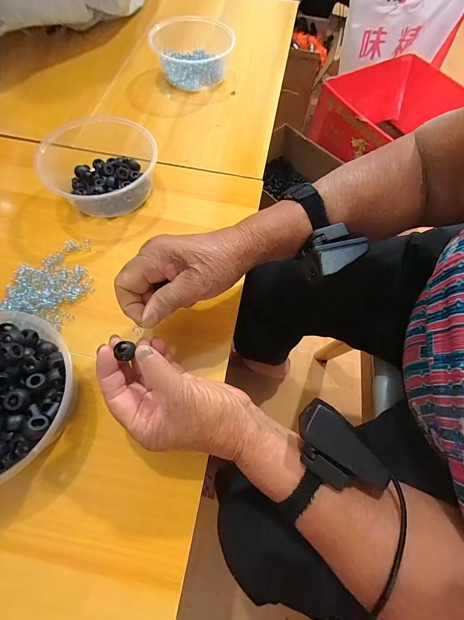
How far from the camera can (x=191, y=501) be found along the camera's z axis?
24.8 centimetres

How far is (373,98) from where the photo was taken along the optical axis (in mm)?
905

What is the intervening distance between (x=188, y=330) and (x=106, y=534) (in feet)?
0.628

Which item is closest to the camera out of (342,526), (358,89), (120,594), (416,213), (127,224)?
(342,526)

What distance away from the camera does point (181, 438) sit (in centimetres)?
21.3

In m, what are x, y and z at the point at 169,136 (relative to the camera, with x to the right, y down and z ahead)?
(-0.107, -0.297, 0.479)

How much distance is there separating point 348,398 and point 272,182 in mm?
693

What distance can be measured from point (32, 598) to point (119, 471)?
9.9 cm

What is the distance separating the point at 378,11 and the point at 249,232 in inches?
39.58

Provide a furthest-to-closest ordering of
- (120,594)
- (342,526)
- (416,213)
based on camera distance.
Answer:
1. (416,213)
2. (120,594)
3. (342,526)

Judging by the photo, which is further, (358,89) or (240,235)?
(358,89)

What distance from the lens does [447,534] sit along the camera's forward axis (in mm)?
205

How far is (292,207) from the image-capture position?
261mm

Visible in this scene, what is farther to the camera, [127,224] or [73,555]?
[127,224]

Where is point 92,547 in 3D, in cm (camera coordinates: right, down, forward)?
(-11.5, 19.6, 23.2)

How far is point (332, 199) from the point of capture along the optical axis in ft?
0.850

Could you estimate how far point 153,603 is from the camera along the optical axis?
222mm

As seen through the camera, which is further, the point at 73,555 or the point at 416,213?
the point at 416,213

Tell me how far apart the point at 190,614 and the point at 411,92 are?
5.173 ft

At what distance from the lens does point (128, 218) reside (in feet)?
1.230

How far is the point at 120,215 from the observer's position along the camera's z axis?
0.373 meters

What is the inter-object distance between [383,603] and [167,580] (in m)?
0.160

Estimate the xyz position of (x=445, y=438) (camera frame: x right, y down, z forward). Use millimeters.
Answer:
(166, 99, 217)
